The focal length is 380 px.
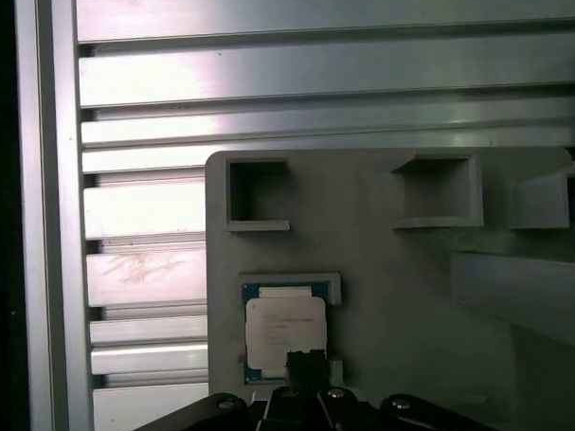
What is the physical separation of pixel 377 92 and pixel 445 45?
0.169 feet

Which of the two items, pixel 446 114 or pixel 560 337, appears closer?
pixel 560 337

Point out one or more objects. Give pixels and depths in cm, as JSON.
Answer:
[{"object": "cpu", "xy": [283, 332], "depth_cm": 20.0}]

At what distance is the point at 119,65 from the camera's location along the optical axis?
226 mm

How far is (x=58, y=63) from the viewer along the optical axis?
0.738 feet

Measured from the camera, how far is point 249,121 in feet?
0.744

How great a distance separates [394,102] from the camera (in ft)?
0.753

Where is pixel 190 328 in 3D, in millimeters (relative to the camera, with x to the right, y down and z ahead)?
(-57, 67, 221)

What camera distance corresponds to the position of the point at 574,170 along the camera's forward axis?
18.5 centimetres

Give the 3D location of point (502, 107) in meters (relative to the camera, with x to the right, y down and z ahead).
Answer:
(0.132, -0.066, 0.231)

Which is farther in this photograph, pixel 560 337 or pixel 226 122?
pixel 226 122

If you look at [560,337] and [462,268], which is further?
[462,268]

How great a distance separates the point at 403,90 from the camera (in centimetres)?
22.9

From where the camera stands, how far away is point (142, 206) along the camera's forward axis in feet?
0.732

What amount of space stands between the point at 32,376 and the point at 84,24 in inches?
8.39

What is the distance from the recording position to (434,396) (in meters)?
0.216

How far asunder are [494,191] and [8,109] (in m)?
1.264

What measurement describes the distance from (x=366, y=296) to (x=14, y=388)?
118.8 centimetres
